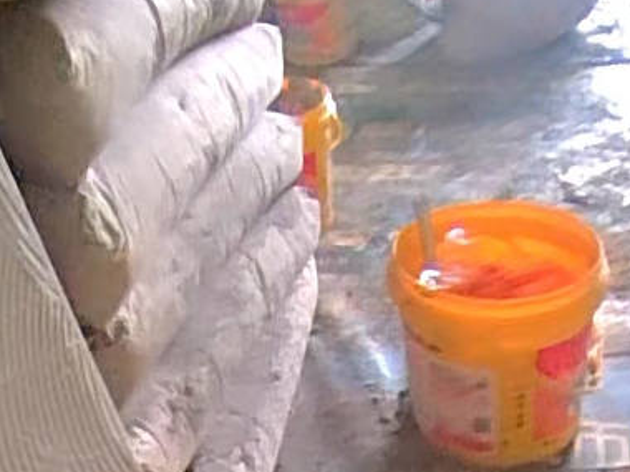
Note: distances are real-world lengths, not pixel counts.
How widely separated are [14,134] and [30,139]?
0.015m

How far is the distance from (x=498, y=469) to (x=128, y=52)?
2.121ft

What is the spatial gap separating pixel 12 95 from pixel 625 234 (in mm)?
1191

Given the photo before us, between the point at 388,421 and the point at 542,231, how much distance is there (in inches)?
12.22

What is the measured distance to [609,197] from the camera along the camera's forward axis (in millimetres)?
1703

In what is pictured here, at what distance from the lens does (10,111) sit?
2.135ft

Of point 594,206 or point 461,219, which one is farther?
point 594,206

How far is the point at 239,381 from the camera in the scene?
1064 millimetres

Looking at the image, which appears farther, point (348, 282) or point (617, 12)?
point (617, 12)

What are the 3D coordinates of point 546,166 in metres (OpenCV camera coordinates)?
(0.452, -0.136, 1.843)

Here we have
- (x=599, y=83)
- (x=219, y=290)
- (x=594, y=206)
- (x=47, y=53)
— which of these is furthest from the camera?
(x=599, y=83)

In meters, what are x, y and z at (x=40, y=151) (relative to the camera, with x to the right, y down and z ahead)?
(-0.207, -0.064, 0.684)

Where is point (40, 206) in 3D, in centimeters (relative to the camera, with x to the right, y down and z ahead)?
(-20.7, -2.3, 68.6)

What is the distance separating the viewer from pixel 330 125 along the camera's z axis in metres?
1.527

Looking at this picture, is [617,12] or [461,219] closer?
[461,219]

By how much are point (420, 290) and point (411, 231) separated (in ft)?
0.432

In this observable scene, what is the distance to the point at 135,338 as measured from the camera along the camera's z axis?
84.2 centimetres

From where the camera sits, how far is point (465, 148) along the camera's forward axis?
1901 mm

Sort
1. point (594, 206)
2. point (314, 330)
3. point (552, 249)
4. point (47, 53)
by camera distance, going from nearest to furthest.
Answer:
1. point (47, 53)
2. point (552, 249)
3. point (314, 330)
4. point (594, 206)

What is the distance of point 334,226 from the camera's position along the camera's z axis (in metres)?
1.650

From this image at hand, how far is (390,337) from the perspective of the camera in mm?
1369

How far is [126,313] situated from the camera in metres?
0.812

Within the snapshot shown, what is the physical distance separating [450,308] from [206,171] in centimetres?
29.9
